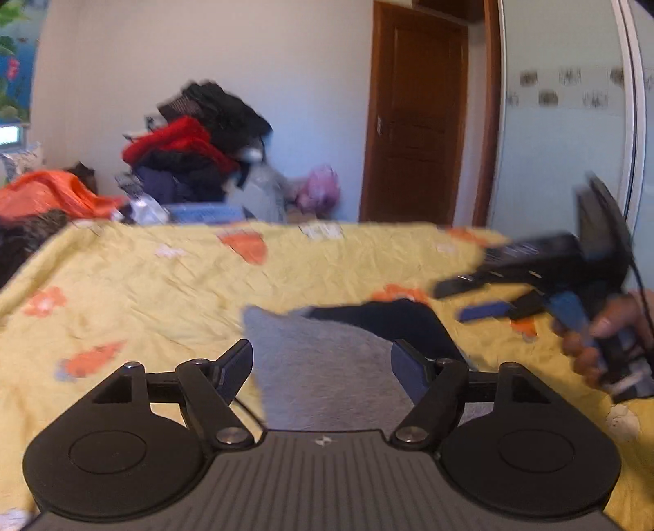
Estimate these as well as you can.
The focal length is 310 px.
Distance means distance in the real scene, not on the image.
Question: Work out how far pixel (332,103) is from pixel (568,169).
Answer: 178.0 centimetres

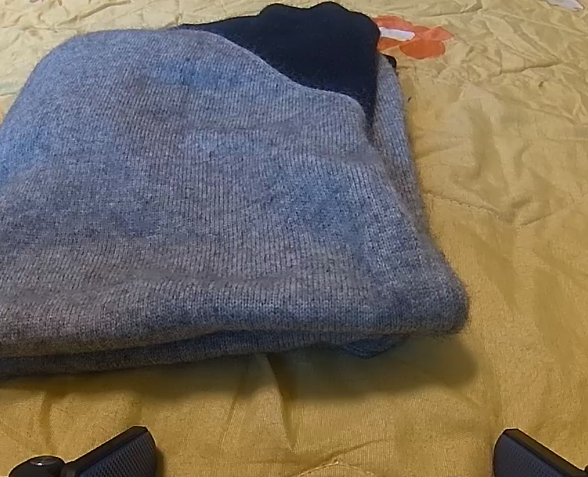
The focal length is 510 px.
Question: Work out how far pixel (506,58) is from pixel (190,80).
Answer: 24.0 centimetres

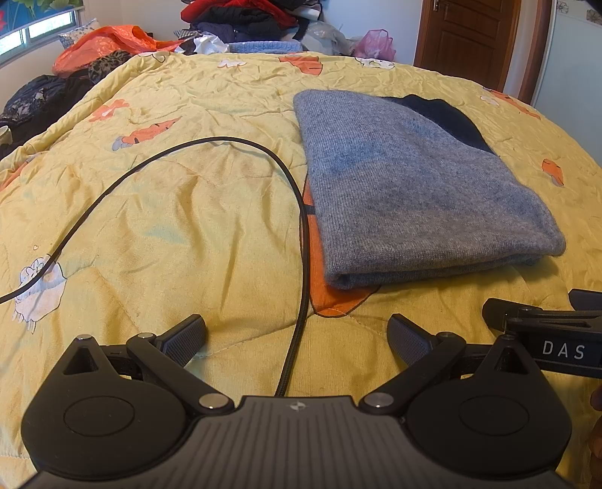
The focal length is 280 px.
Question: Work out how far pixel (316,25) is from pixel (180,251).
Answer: 191.1 centimetres

